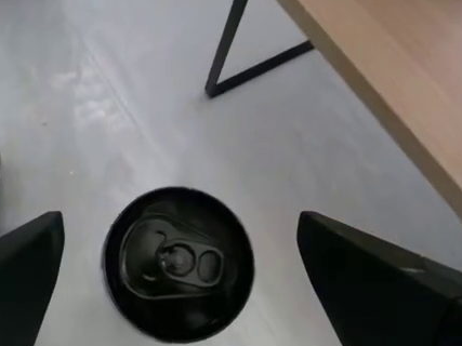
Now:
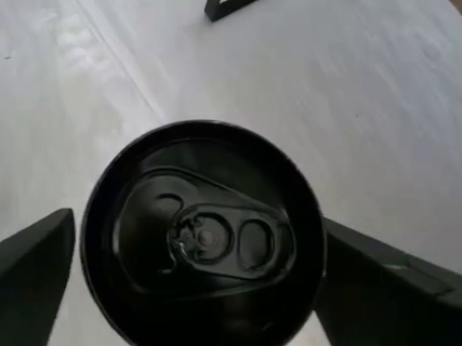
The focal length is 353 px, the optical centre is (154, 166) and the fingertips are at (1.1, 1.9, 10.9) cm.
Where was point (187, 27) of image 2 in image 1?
[190, 101]
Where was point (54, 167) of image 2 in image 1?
[78, 212]
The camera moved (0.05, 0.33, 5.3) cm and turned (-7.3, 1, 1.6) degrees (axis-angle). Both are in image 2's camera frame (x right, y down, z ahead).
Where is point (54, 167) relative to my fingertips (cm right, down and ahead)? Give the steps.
In image 1: (78, 212)
Lens distortion: small
Without the rotation = (78, 212) rotated by (7.3, -1, -1.6) degrees = (73, 169)
Parallax in x = 73 - 54 = 19 px
Pixels from centre = 73 - 154 = -81 px
Depth = (focal length * move right - pixels from centre * move ahead) / parallax = (353 * 0.05 - (-81) * 5.3) / 19 = (17.65 - (-429.3)) / 19 = 446.95 / 19 = 23.5 cm
Right of the camera = (x - centre x) * depth / focal length = (54 - 154) * 23.5 / 353 = -6.7 cm
Down from the camera = (y - centre y) * depth / focal length = (167 - 166) * 23.5 / 353 = 0.1 cm
Offset = (right, down, depth) - fingertips = (-6.7, 0.1, 23.5) - (1.1, 1.9, 10.9) = (-7.8, -1.8, 12.6) cm
Is that point where the fingertips would close? no
